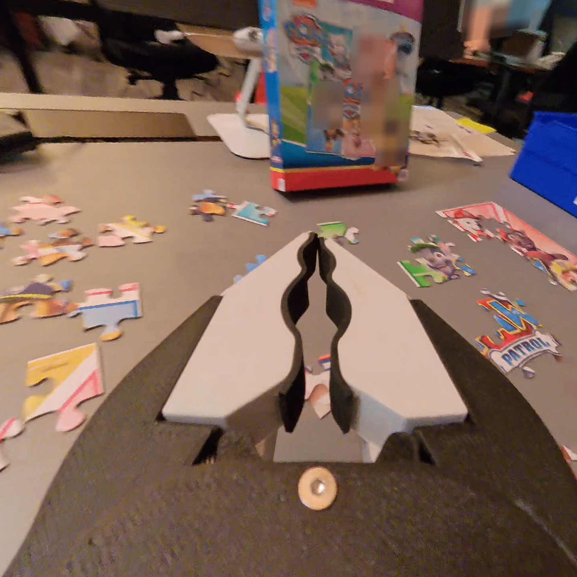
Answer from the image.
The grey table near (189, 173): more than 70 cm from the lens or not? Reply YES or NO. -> NO.
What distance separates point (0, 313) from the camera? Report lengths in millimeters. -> About 231 mm from the camera.
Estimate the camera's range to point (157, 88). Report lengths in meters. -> 2.692 m.
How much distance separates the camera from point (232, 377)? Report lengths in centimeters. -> About 7.5 cm.
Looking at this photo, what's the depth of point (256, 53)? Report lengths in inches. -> It's about 13.8 in away.
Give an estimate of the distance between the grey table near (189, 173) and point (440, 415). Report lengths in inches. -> Straight line: 15.5 in.
